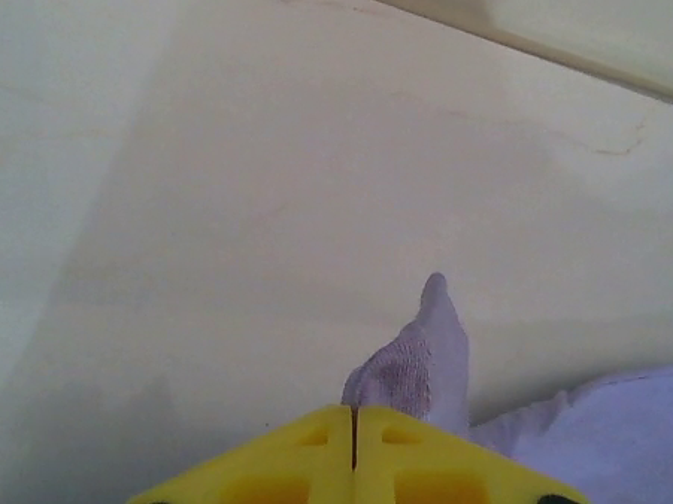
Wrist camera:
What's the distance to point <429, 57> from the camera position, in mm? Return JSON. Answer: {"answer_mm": 391}
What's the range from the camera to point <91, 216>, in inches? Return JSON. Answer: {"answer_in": 11.0}
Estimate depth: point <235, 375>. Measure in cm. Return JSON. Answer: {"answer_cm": 29.0}
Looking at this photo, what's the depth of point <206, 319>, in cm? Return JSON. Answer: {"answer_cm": 29.1}
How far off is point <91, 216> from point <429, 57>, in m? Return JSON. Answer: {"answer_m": 0.240}
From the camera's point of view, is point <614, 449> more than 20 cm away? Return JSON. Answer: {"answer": true}
